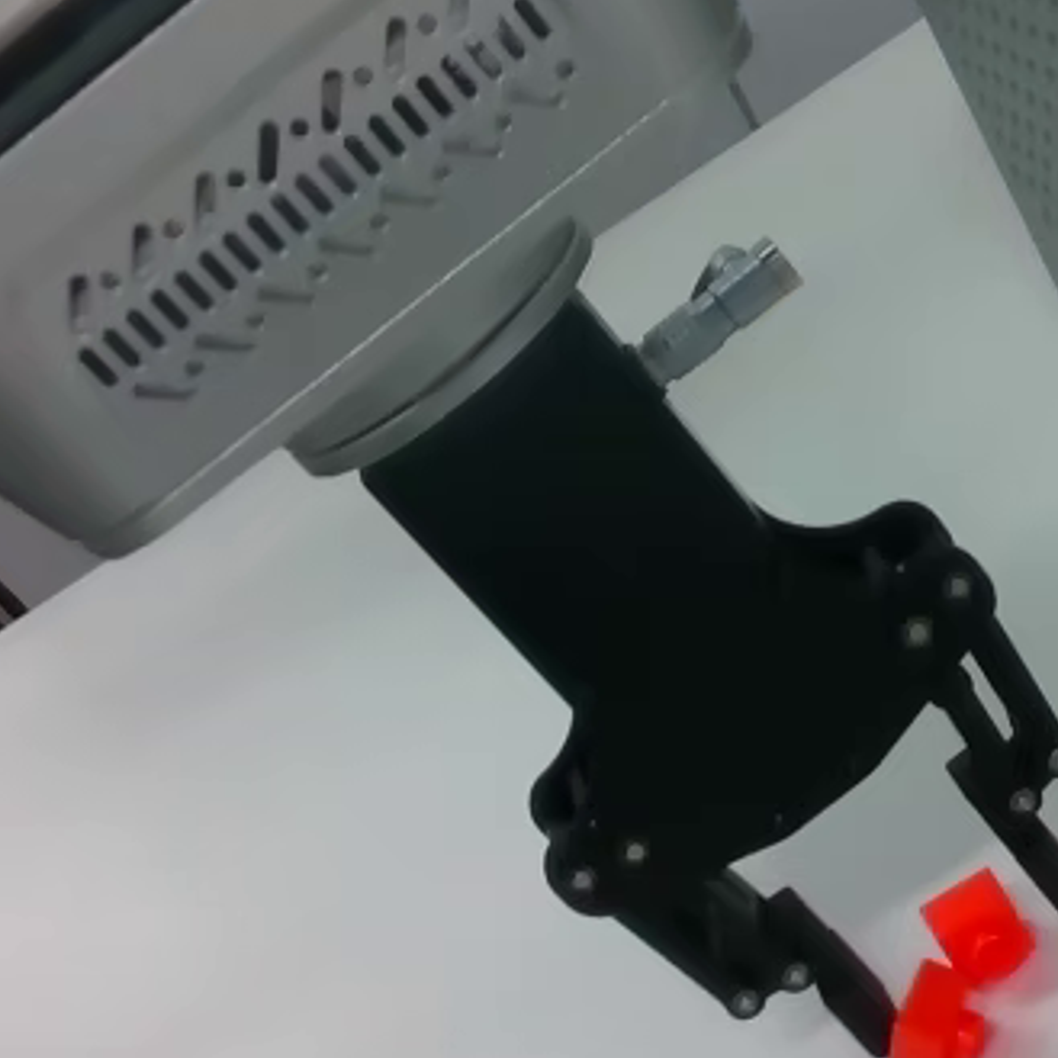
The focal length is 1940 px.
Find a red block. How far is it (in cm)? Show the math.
Position in the image: (979, 924)
Edge pixels: (955, 888), (1007, 974)
Size in the image = sqrt((1007 - 955)^2 + (974 - 888)^2) = 100 px
Real size: about 1.8 cm
Distance from the camera = focal length * real size / size in the image = 1940 * 1.8 / 100 = 34.9 cm
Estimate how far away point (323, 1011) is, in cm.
45.6
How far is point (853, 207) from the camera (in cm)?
66.2
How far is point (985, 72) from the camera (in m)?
0.452
